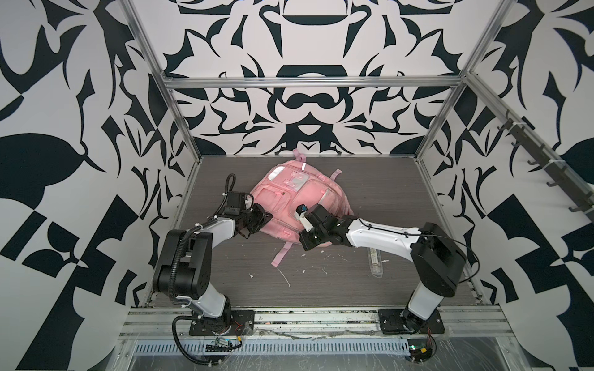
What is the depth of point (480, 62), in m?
0.878
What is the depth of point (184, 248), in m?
0.444
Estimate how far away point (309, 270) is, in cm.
86.6
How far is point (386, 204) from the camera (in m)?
1.063
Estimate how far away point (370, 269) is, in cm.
86.5
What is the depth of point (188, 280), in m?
0.455
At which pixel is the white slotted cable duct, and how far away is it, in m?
(196, 348), 0.713 m
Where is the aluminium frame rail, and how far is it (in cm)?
(145, 323), 76.6 cm
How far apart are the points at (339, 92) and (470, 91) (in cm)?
48.9
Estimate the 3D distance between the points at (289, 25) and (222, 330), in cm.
101.0
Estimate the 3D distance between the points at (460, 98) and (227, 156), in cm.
113.0
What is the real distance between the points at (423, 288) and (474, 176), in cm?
57.3
